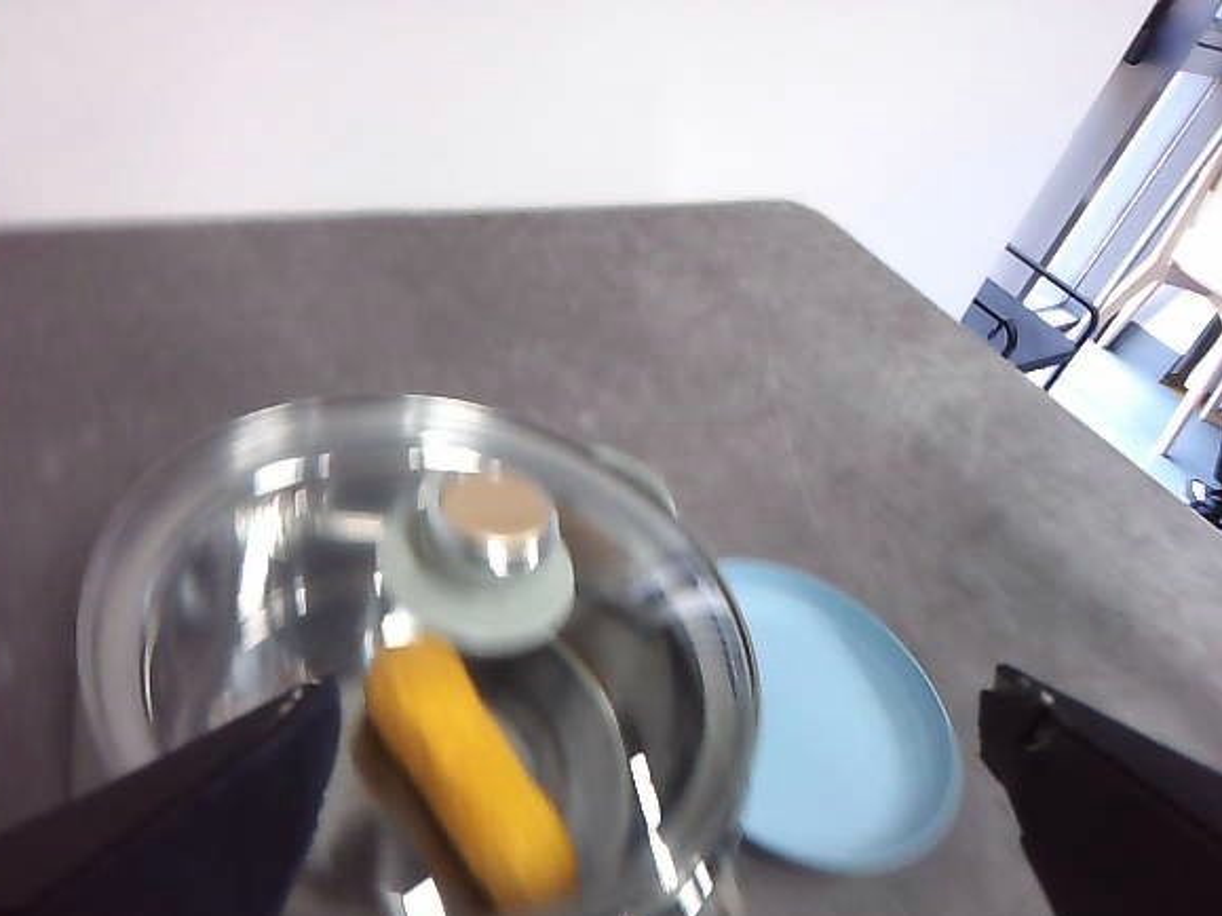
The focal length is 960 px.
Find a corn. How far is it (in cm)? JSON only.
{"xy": [431, 718], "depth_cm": 37.5}
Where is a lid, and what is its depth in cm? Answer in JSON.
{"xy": [323, 532], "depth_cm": 40.2}
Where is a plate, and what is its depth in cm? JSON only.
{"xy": [857, 771], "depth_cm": 54.2}
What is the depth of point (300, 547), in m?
0.397
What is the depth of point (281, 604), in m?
0.401
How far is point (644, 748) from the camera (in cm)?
44.0
